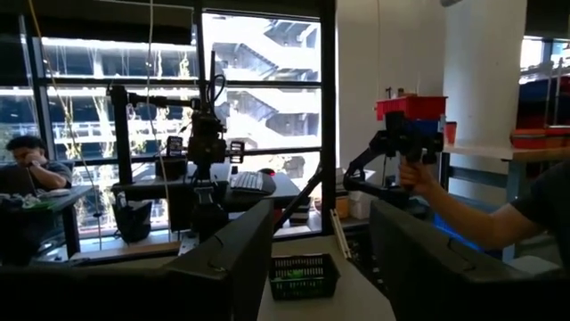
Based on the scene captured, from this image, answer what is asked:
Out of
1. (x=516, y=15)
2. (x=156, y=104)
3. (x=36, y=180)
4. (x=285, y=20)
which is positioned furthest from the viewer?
(x=285, y=20)

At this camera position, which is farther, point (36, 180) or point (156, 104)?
point (36, 180)

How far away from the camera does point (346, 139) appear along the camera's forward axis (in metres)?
3.204

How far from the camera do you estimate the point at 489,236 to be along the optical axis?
693 millimetres

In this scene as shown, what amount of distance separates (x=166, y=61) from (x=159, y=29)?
1.066 feet

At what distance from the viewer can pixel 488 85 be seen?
258.6 cm

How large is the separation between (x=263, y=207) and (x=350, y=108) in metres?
3.195

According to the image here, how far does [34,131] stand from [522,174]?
4.244 metres

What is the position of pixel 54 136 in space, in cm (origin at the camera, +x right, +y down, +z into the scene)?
(-246.7, -27.9, 302.1)

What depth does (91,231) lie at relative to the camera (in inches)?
113.46

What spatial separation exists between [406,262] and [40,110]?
3.868 metres

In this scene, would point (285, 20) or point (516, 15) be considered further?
point (285, 20)

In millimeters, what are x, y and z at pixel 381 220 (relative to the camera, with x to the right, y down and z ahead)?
(29, 18, 90)

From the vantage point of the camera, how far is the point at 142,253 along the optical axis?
2.705ft

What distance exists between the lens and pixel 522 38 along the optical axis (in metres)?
2.524

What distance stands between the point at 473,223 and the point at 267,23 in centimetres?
337.6

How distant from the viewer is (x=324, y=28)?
0.855 m

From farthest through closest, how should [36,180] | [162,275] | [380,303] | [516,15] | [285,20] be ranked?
1. [285,20]
2. [516,15]
3. [36,180]
4. [380,303]
5. [162,275]

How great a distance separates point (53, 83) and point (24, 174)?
4.830 ft

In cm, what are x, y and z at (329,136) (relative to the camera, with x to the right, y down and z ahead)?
(12.4, -7.9, 86.4)

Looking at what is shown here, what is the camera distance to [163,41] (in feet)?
10.245

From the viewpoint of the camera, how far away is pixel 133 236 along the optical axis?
9.666 ft

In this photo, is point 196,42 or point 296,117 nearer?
point 196,42
